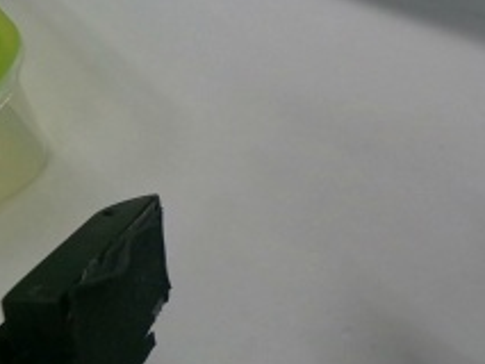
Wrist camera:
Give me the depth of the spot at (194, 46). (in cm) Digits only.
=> 22.9
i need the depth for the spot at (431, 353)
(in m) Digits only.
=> 0.137
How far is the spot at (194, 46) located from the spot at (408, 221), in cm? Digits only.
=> 12.6
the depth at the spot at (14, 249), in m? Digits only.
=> 0.179
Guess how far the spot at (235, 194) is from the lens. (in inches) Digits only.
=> 7.1
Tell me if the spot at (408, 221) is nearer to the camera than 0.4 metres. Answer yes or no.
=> Yes.
